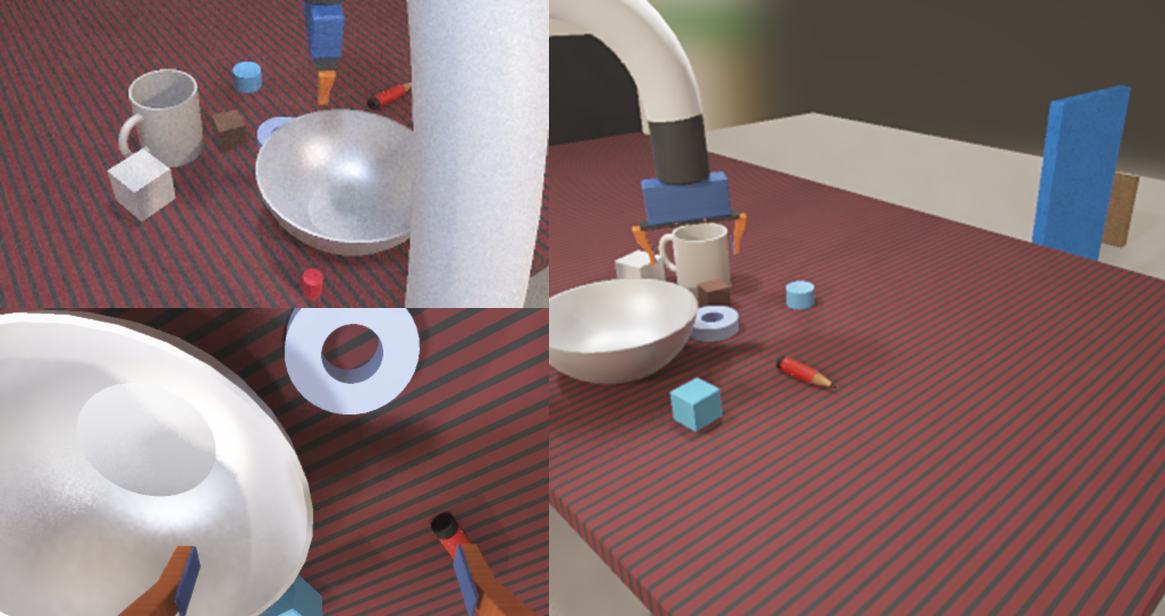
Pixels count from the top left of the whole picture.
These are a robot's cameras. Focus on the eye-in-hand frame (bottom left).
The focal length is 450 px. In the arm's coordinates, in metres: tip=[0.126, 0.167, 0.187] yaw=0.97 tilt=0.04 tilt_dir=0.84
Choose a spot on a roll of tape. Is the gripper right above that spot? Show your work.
Roll of tape: pixel (336, 312)
Where the gripper would land: (319, 402)
Error right in the picture ≈ 0.009 m
Error up in the picture ≈ 0.058 m
Picture right, in the arm's axes = (cos(yaw), sin(yaw)) = (cos(0.97), sin(0.97)) = (0.565, 0.825)
Picture up, in the arm's axes = (-sin(yaw), cos(yaw)) = (-0.825, 0.565)
Move = error right × picture right + error up × picture up = 0.009 × (0.565, 0.825) + 0.058 × (-0.825, 0.565) = (-0.043, 0.040) m
Goal = tip + move = (0.126, 0.167) + (-0.043, 0.040) = (0.083, 0.207) m
Distance to move = √((-0.043)² + 0.040²) = 0.059 m
Lined up (within 0.02 m)? 0.059 ≥ 0.02, so no
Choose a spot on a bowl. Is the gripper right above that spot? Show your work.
Bowl: pixel (124, 477)
Where the gripper would land: (319, 402)
Error right in the picture ≈ -0.123 m
Error up in the picture ≈ -0.048 m
Picture right, in the arm's axes = (cos(yaw), sin(yaw)) = (cos(0.97), sin(0.97)) = (0.565, 0.825)
Picture up, in the arm's axes = (-sin(yaw), cos(yaw)) = (-0.825, 0.565)
Move = error right × picture right + error up × picture up = -0.123 × (0.565, 0.825) + (-0.048) × (-0.825, 0.565) = (-0.030, -0.129) m
Goal = tip + move = (0.126, 0.167) + (-0.030, -0.129) = (0.096, 0.038) m
Distance to move = √((-0.030)² + (-0.129)²) = 0.132 m
Lined up (within 0.02 m)? 0.132 ≥ 0.02, so no
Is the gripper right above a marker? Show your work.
Marker: pixel (448, 532)
Where the gripper would land: (319, 402)
Error right in the picture ≈ 0.086 m
Error up in the picture ≈ -0.092 m
Picture right, in the arm's axes = (cos(yaw), sin(yaw)) = (cos(0.97), sin(0.97)) = (0.565, 0.825)
Picture up, in the arm's axes = (-sin(yaw), cos(yaw)) = (-0.825, 0.565)
Move = error right × picture right + error up × picture up = 0.086 × (0.565, 0.825) + (-0.092) × (-0.825, 0.565) = (0.124, 0.019) m
Goal = tip + move = (0.126, 0.167) + (0.124, 0.019) = (0.250, 0.186) m
Distance to move = √(0.124² + 0.019²) = 0.125 m
Lined up (within 0.02 m)? 0.125 ≥ 0.02, so no
